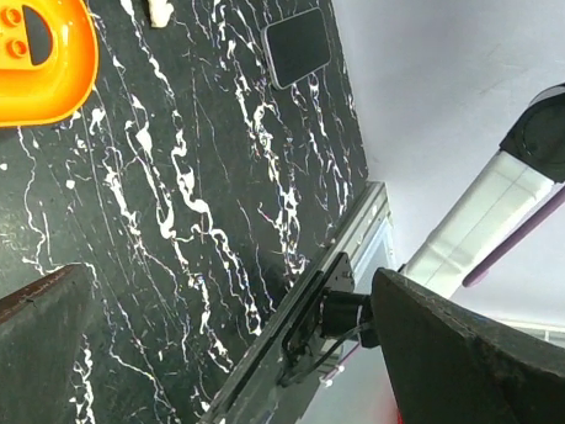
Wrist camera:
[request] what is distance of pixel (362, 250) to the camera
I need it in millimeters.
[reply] 784mm
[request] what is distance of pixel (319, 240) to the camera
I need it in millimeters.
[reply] 655mm
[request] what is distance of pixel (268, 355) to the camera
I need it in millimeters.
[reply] 548mm
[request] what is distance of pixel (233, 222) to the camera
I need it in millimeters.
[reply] 487mm
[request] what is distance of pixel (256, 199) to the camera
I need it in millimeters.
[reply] 524mm
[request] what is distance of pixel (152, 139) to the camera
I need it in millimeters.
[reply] 390mm
